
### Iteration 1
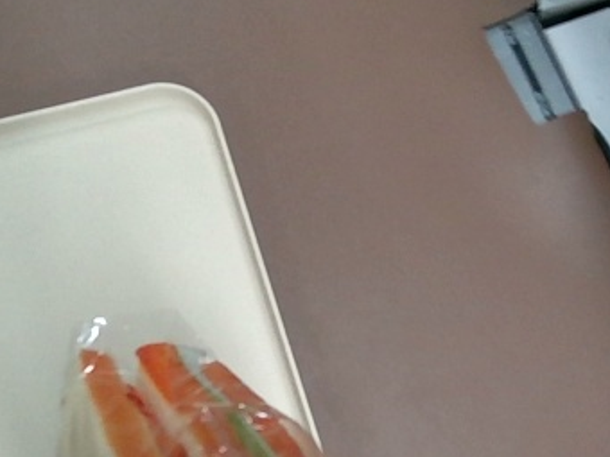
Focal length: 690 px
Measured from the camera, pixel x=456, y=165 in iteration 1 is four hundred forty-nine millimetres away.
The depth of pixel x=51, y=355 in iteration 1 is three hundred ninety-nine millimetres.

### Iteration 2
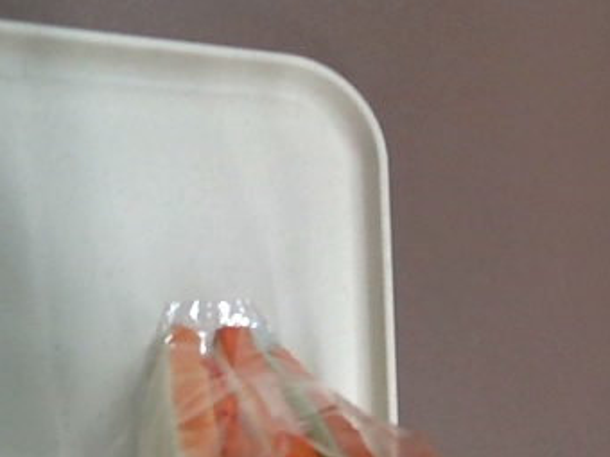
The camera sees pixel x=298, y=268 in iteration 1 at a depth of four hundred twenty-four millimetres.
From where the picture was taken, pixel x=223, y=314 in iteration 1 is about four hundred eleven millimetres away.
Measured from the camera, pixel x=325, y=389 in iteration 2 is two hundred twenty-six millimetres away.
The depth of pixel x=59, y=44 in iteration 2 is two hundred fifteen millimetres.
